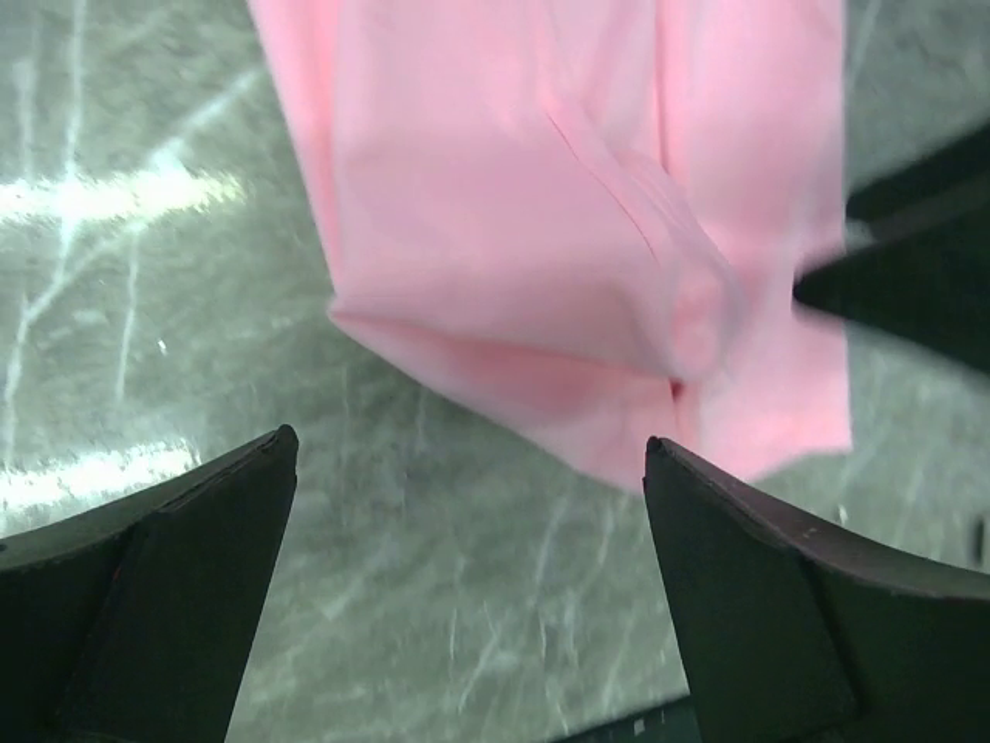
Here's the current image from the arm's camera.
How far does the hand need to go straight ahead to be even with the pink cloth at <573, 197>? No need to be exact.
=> 9 centimeters from the fingertips.
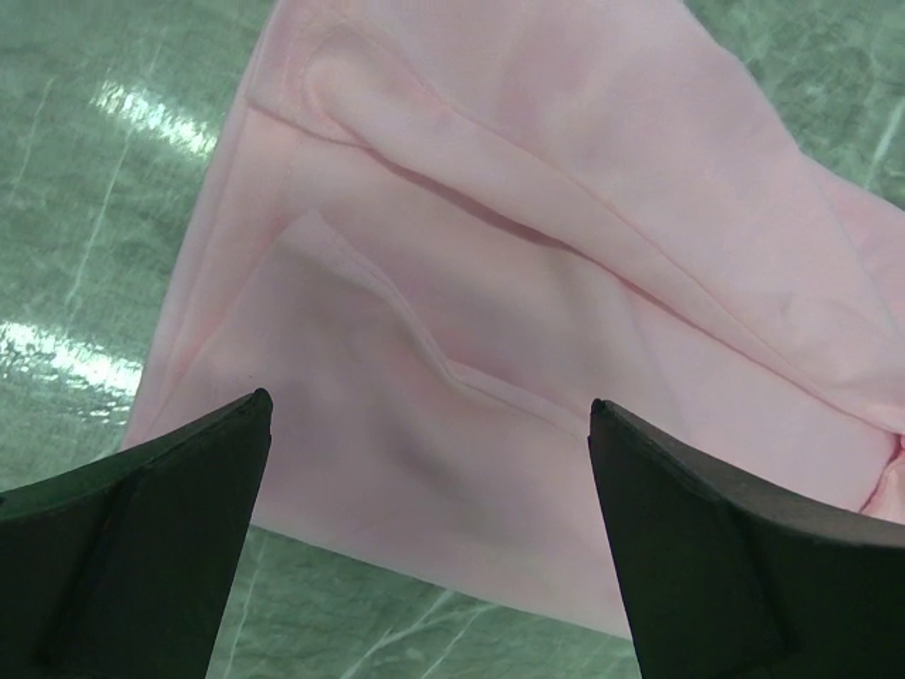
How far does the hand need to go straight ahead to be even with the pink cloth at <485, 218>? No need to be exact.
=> 8 centimeters from the fingertips.
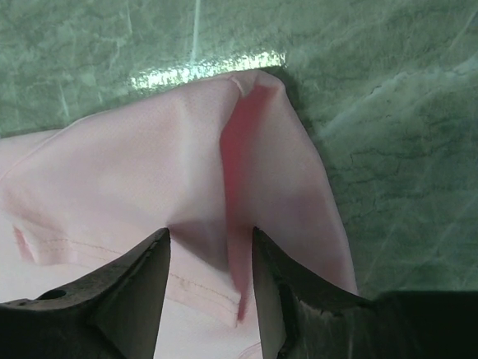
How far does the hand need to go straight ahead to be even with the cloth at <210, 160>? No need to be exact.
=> 2 centimeters from the fingertips.
